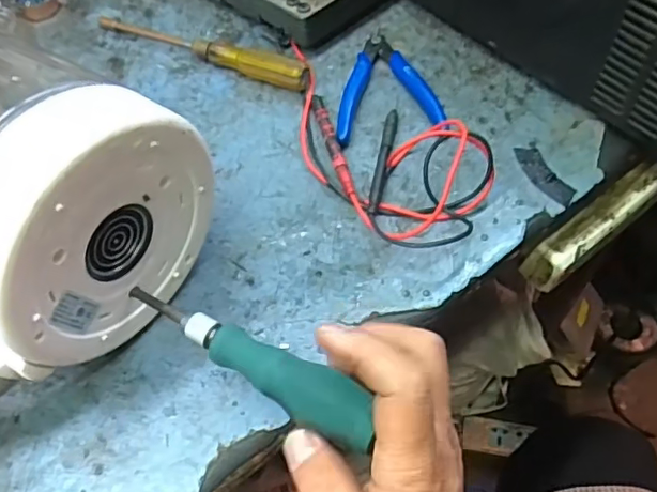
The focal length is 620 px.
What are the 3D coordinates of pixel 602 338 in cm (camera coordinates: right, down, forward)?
(49.4, 16.7, 111.3)

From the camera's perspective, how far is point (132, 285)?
353mm

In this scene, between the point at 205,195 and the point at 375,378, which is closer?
the point at 375,378

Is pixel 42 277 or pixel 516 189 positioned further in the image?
pixel 516 189

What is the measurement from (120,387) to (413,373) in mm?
196

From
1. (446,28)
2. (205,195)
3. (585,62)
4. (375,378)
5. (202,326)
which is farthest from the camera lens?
(446,28)

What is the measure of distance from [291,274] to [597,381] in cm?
90.3

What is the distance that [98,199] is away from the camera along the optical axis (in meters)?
0.30

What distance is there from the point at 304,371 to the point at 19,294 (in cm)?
13.5

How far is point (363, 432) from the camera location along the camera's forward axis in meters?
0.28

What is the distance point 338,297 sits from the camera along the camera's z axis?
1.270 ft

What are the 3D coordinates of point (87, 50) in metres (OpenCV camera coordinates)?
(-0.211, -0.171, 0.540)

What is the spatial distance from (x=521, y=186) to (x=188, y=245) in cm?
22.6

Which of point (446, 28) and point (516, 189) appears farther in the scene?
point (446, 28)

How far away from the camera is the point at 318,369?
0.974ft

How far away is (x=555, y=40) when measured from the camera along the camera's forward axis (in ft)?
1.40

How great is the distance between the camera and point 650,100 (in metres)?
0.40

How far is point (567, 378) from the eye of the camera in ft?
3.63

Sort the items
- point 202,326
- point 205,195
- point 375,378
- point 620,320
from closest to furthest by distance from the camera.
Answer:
1. point 375,378
2. point 202,326
3. point 205,195
4. point 620,320

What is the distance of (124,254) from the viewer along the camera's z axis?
338 millimetres

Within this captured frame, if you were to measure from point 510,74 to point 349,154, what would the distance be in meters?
0.15

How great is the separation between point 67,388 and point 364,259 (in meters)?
0.20

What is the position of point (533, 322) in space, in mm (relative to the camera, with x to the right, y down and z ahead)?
(304, 113, 916)
